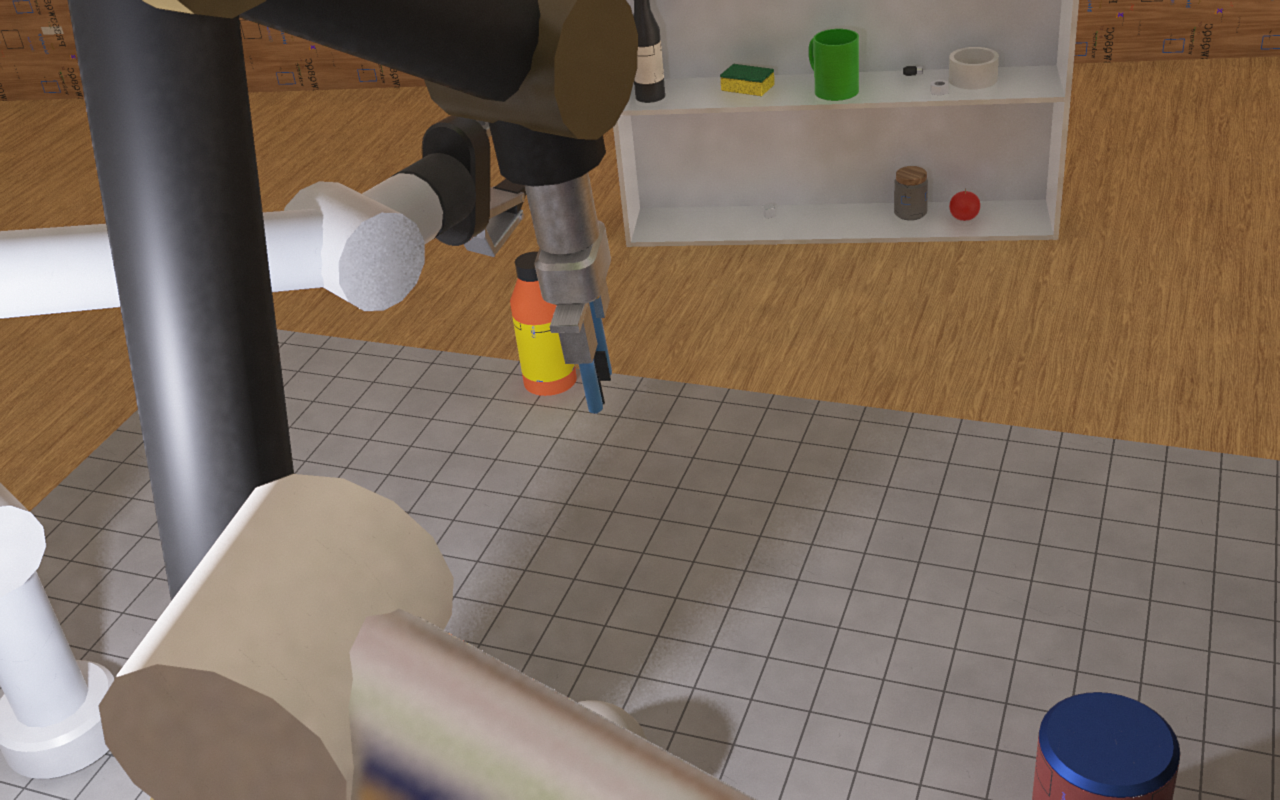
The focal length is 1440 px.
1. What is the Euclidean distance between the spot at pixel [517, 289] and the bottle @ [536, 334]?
roughly 43 mm
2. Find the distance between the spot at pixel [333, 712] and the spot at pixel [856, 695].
roughly 572 mm
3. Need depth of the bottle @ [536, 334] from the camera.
roughly 1259 mm
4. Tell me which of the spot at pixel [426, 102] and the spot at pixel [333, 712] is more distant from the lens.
the spot at pixel [426, 102]
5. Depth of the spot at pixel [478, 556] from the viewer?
roughly 1125 mm
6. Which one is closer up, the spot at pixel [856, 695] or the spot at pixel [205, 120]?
the spot at pixel [205, 120]
